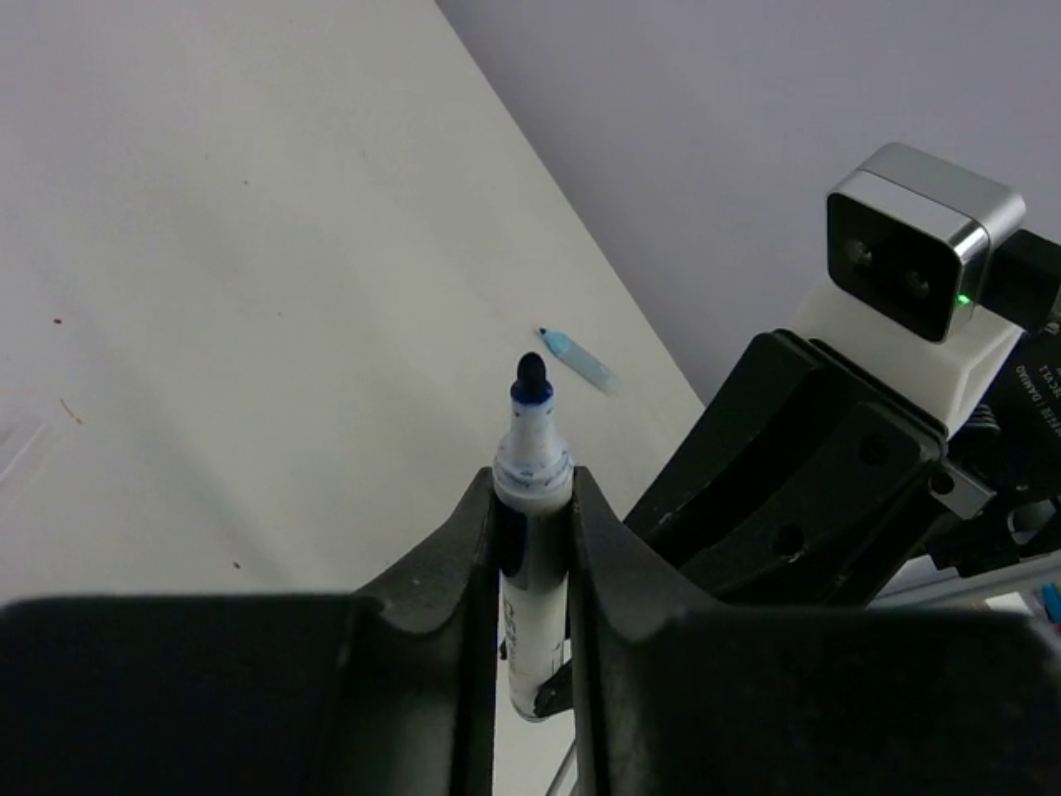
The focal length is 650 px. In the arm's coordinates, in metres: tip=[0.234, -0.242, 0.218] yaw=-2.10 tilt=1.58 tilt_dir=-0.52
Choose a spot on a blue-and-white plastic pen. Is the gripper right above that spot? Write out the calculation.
Blue-and-white plastic pen: pixel (561, 347)
Going straight down, the gripper lands at: (190, 686)
Error right in the picture ≈ 0.210 m
Error up in the picture ≈ 0.329 m
Picture right, in the arm's axes = (cos(yaw), sin(yaw)) = (cos(-2.10), sin(-2.10)) = (-0.505, -0.863)
Picture up, in the arm's axes = (-sin(yaw), cos(yaw)) = (0.863, -0.505)
Move = error right × picture right + error up × picture up = 0.210 × (-0.505, -0.863) + 0.329 × (0.863, -0.505) = (0.178, -0.347) m
Target = tip + move = (0.234, -0.242) + (0.178, -0.347) = (0.412, -0.589) m
Length of the move = √(0.178² + (-0.347)²) = 0.390 m
Lined up (within 0.02 m)? 0.390 ≥ 0.02, so no
